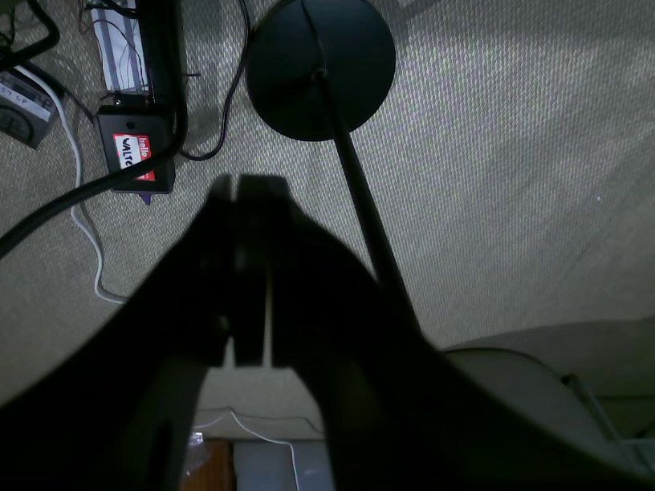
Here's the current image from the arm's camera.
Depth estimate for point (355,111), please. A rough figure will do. The camera is 71 cm from point (355,111).
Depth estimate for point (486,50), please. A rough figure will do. The camera is 71 cm from point (486,50).
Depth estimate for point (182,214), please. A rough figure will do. The camera is 82 cm from point (182,214).
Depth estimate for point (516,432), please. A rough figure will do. The camera is 6 cm from point (516,432).
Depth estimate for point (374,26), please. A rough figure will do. The camera is 63 cm from point (374,26).
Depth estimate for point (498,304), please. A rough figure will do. The camera is 116 cm from point (498,304).
